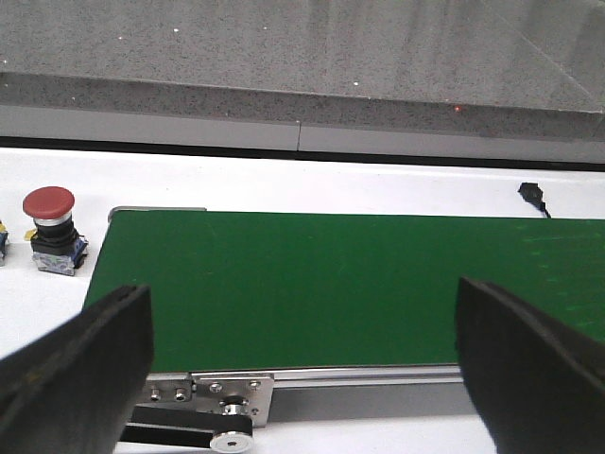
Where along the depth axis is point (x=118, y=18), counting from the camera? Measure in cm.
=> ~63.8 cm
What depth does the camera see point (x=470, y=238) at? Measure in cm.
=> ~41.4 cm
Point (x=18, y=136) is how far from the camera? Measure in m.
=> ~0.559 m
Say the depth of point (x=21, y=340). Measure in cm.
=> ~37.2 cm
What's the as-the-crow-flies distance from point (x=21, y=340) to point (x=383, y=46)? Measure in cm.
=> ~56.0 cm
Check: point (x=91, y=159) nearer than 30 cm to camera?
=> no
